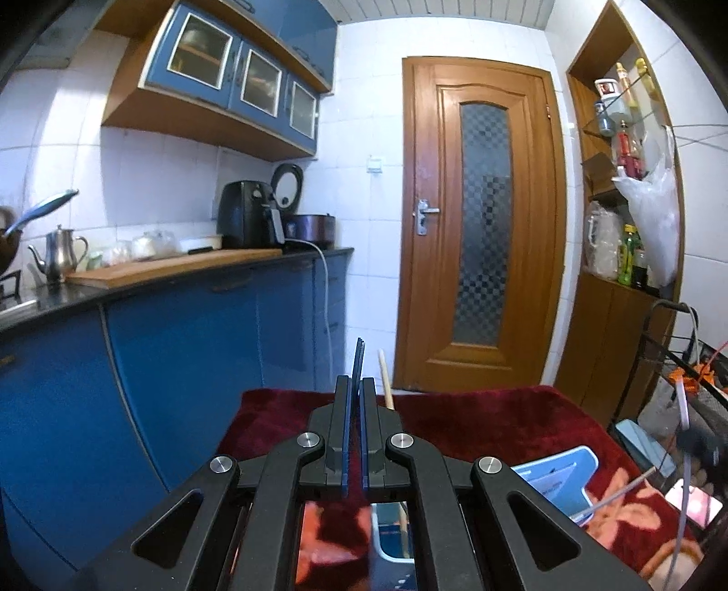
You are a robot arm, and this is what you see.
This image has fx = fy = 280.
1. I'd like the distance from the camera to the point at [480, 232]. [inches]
49.2 in
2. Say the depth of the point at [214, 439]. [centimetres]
64.9 cm
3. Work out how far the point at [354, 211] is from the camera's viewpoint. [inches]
56.1 in
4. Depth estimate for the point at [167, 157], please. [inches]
31.9 in
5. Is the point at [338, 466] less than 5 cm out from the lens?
no
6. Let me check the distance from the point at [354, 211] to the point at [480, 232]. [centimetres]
65.8 cm
